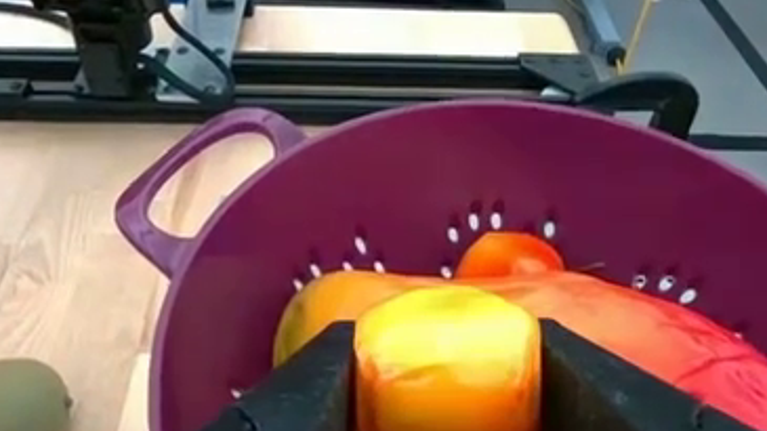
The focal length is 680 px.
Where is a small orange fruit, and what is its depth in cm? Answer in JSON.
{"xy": [446, 383], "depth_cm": 8.7}
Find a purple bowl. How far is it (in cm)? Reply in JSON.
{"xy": [707, 270], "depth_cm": 17.4}
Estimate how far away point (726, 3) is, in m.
2.463
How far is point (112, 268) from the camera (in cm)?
42.1
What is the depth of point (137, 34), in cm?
49.3
